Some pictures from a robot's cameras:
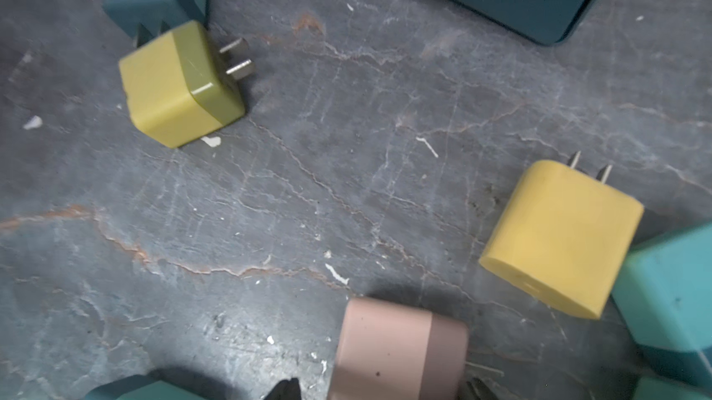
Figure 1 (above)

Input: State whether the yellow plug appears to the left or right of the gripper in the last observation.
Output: Right.
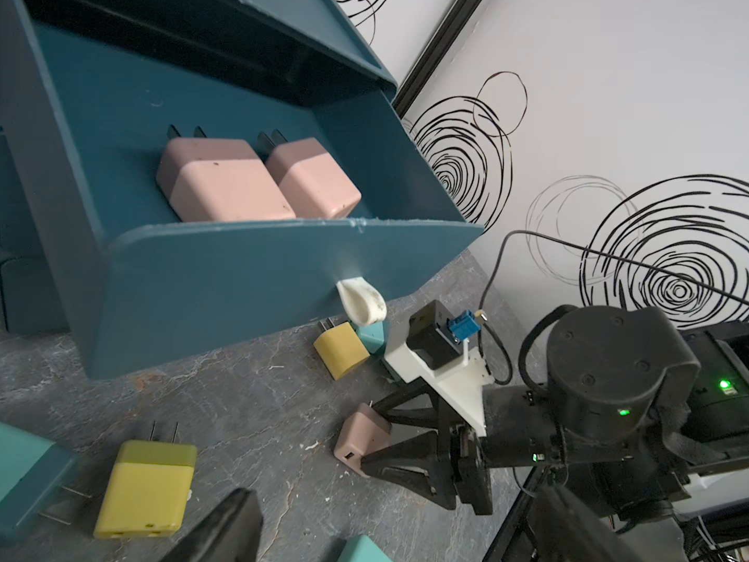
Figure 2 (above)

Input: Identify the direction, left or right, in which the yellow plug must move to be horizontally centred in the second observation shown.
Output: Right.
